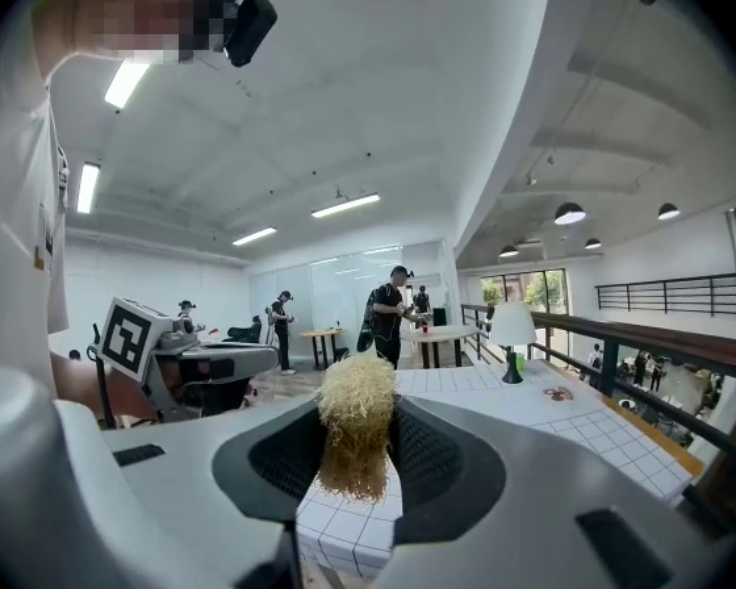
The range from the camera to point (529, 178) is 2555mm.
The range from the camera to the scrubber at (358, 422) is 84mm.
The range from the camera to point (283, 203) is 4001mm.
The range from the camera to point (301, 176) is 3323mm.
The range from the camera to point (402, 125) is 2397mm.
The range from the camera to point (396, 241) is 4008mm.
